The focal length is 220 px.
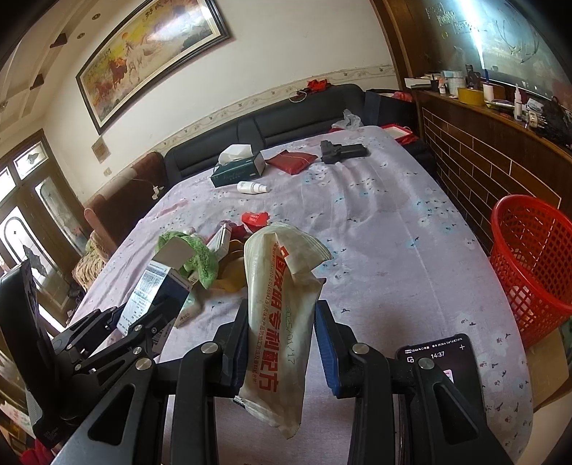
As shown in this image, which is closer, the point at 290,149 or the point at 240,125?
the point at 290,149

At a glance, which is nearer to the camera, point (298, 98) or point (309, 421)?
point (309, 421)

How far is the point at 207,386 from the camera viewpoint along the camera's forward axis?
56 mm

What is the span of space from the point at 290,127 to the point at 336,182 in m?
1.228

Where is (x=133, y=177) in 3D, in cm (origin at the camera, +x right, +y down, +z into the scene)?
(-132.1, -50.7, 157.3)

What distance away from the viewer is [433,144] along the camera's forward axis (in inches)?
35.82

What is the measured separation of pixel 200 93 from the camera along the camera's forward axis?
1.577 meters

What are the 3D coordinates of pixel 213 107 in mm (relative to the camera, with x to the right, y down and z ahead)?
(-621, -1107, 1659)

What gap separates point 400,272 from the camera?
0.228 metres

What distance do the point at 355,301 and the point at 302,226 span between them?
6.47 inches

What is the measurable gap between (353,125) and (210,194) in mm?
1067

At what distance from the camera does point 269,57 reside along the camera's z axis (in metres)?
1.356

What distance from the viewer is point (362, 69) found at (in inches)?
51.72

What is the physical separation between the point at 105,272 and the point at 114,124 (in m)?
2.294

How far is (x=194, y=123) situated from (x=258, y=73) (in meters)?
0.740

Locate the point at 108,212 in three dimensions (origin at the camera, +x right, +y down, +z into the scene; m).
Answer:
(-1.380, -0.181, 1.326)

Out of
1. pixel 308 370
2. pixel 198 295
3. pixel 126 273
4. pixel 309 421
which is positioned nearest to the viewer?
pixel 309 421

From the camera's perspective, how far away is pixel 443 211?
268mm

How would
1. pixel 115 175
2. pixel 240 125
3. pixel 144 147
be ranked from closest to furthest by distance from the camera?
pixel 240 125
pixel 144 147
pixel 115 175

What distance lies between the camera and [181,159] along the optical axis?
1750mm

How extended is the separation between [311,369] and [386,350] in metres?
0.072

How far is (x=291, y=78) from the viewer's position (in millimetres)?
1459
